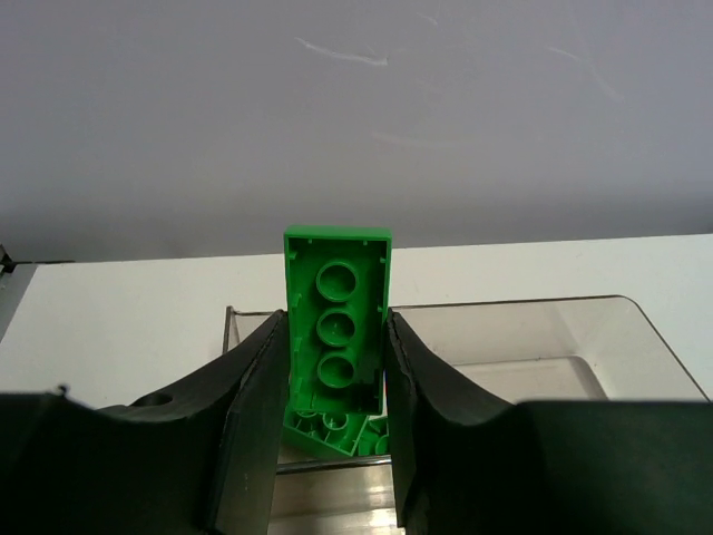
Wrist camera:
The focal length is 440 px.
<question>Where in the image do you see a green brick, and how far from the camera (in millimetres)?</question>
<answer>column 337, row 317, 137 mm</answer>
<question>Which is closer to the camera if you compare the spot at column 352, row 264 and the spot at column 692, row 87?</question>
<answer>The spot at column 352, row 264</answer>
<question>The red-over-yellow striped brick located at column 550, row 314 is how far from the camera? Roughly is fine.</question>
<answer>Can't see any red-over-yellow striped brick</answer>
